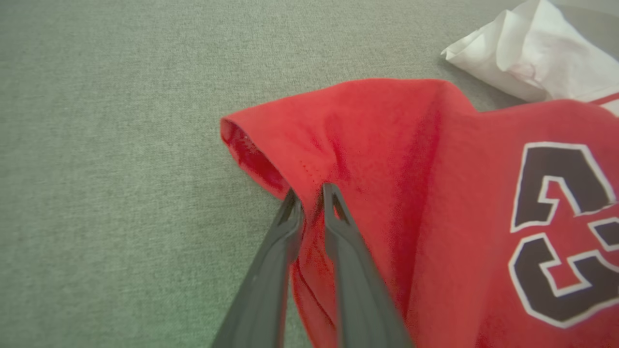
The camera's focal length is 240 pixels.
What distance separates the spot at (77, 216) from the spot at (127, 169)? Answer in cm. 3.0 cm.
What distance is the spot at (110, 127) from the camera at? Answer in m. 0.121 m.
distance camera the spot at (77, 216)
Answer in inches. 4.1 in.
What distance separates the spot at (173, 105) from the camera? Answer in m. 0.130 m.
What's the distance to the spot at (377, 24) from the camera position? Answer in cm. 19.1 cm.
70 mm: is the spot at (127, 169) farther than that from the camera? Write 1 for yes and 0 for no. 1
